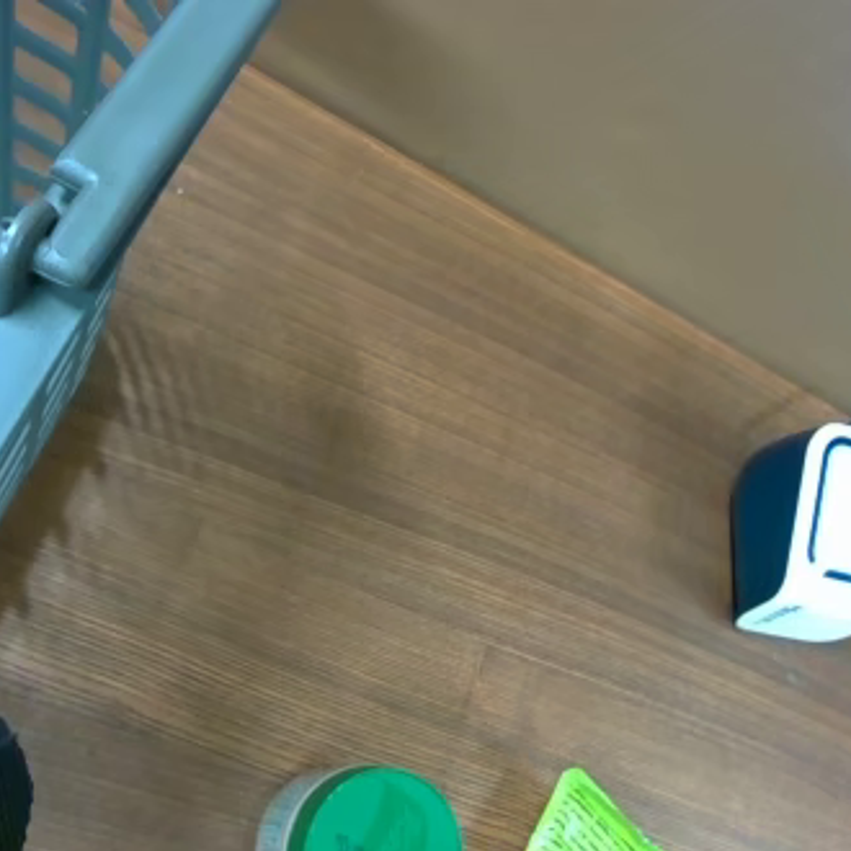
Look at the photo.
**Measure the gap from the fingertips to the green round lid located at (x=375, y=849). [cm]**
Approximately 25.3 cm.

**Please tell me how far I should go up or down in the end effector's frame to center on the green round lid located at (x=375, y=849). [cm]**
Down by 20.0 cm.

